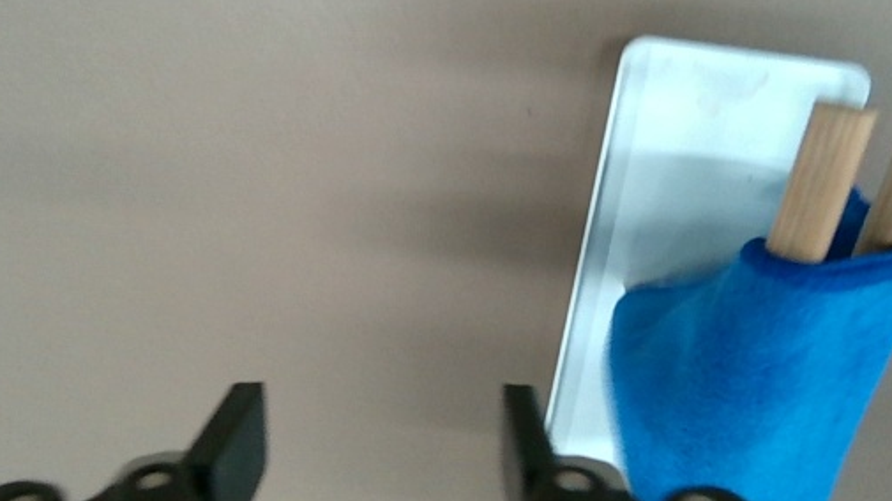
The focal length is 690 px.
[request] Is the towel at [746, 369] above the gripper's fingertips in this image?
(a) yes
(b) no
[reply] a
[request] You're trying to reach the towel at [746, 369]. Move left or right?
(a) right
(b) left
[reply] a
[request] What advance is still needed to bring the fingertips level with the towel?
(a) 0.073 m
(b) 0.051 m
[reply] b
